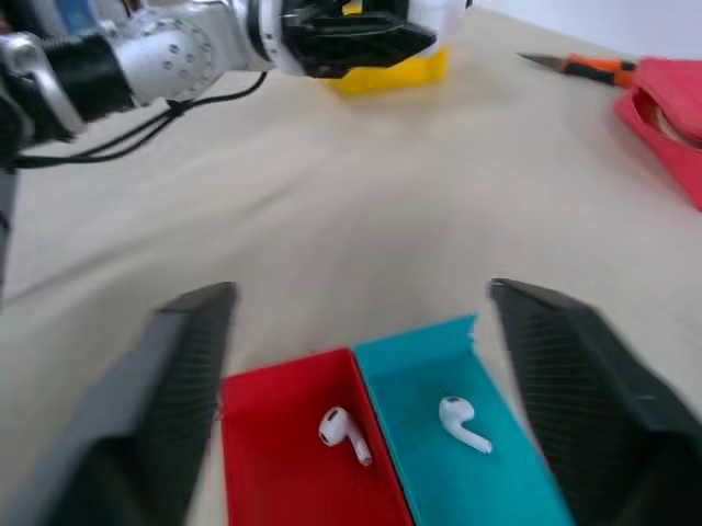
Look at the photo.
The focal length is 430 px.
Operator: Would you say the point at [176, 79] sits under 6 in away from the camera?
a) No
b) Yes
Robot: a)
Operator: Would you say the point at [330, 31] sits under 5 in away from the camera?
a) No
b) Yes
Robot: a)
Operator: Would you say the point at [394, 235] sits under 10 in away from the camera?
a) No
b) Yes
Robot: a)
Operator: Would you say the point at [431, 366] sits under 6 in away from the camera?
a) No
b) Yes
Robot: a)
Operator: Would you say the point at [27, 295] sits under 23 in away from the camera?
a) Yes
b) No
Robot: a)
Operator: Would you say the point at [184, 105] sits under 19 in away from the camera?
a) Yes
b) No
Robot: a)
